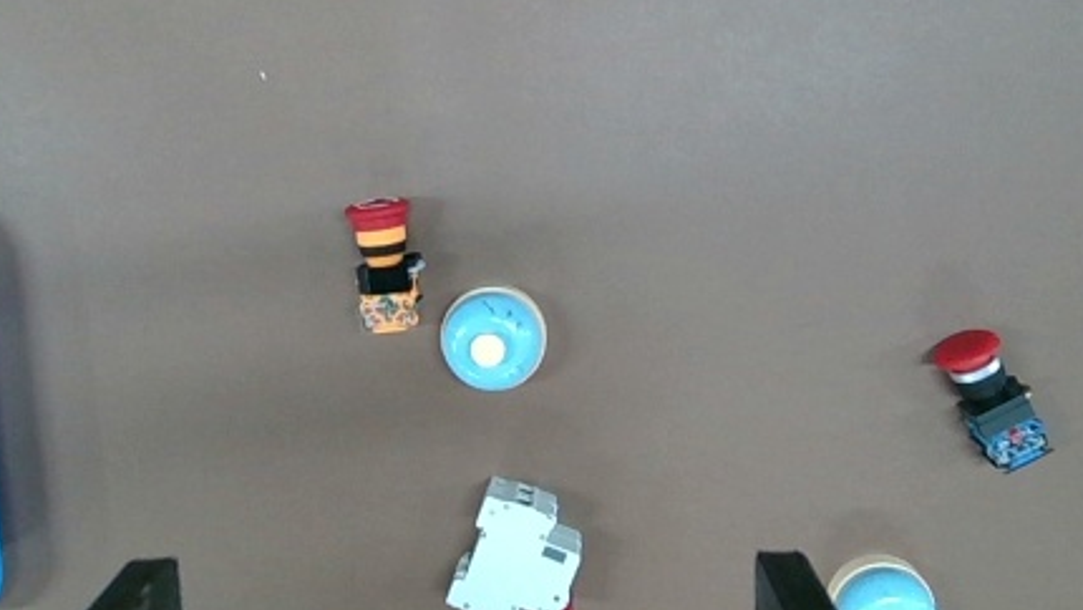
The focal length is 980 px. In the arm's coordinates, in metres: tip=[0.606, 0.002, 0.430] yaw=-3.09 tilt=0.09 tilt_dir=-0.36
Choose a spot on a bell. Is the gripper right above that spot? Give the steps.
Bell: at (494, 336)
Where the gripper would land: (567, 258)
Gap right in the picture ≈ -0.042 m
Gap up in the picture ≈ -0.042 m
Picture right, in the arm's axes = (cos(yaw), sin(yaw)) = (cos(-3.09), sin(-3.09)) = (-0.999, -0.052)
Picture up, in the arm's axes = (-sin(yaw), cos(yaw)) = (0.052, -0.999)
Move = gap right × picture right + gap up × picture up = -0.042 × (-0.999, -0.052) + (-0.042) × (0.052, -0.999) = (0.040, 0.044) m
Goal = tip + move = (0.606, 0.002) + (0.040, 0.044) = (0.646, 0.046) m
Distance to move = √(0.040² + 0.044²) = 0.059 m
Lined up (within 0.02 m)? 0.059 ≥ 0.02, so no
